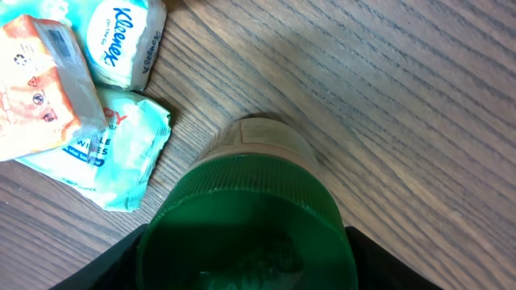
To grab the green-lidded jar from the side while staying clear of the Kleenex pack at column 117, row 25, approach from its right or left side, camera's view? right
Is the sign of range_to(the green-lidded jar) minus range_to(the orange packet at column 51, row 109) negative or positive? negative
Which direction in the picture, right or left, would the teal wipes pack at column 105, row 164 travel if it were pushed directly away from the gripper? left
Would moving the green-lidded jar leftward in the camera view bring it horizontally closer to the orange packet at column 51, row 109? yes
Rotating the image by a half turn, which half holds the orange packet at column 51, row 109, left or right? right
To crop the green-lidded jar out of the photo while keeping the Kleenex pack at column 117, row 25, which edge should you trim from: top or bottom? bottom
